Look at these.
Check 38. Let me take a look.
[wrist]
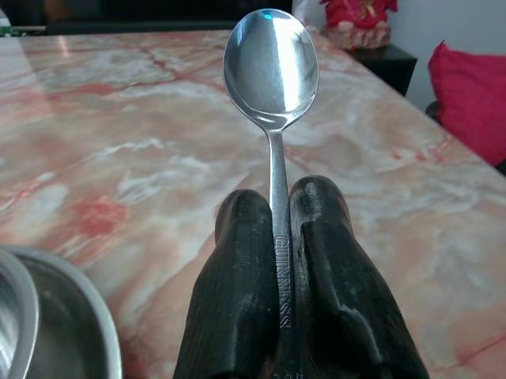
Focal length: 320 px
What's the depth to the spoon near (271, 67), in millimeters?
about 137 millimeters
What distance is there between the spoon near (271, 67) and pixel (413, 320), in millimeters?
about 150 millimeters
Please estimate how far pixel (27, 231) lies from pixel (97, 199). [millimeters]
about 49 millimeters
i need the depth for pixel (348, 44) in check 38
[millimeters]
about 1144 millimeters
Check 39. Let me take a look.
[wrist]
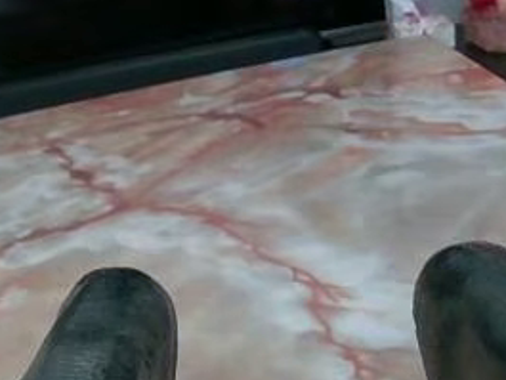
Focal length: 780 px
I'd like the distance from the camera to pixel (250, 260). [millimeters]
about 393 millimeters
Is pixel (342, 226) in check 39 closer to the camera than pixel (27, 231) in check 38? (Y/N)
N
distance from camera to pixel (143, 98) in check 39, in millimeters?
about 765 millimeters
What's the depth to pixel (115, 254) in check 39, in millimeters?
about 432 millimeters
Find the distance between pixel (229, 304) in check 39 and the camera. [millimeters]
about 356 millimeters
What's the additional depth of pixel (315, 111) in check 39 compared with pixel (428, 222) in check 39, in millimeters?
about 216 millimeters
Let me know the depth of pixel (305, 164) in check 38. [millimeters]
about 285 millimeters
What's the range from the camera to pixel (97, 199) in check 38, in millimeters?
about 246 millimeters
